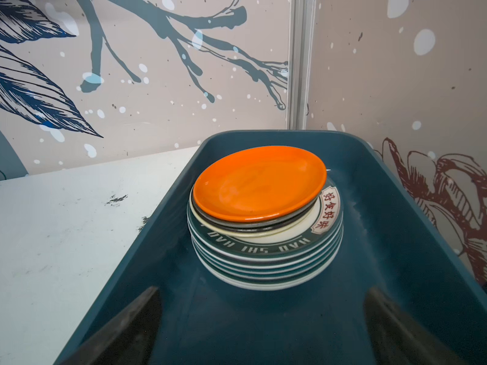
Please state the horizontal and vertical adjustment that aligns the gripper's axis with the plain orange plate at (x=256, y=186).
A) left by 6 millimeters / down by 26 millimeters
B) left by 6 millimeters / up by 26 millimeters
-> A) left by 6 millimeters / down by 26 millimeters
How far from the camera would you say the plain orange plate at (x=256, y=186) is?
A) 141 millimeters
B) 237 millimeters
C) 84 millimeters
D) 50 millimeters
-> B) 237 millimeters
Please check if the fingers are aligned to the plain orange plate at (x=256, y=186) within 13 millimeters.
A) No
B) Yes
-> A) No
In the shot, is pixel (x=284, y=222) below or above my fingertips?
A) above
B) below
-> A) above
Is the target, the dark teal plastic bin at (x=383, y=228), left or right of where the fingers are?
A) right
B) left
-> A) right
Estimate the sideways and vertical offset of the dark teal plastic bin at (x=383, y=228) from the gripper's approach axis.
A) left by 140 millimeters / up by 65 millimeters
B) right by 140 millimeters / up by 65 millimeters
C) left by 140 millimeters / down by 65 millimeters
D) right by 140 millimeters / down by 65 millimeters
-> D) right by 140 millimeters / down by 65 millimeters
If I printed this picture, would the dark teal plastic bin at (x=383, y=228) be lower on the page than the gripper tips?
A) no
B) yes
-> A) no
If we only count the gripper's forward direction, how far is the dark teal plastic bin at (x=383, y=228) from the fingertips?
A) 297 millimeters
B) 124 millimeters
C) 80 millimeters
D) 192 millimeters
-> B) 124 millimeters
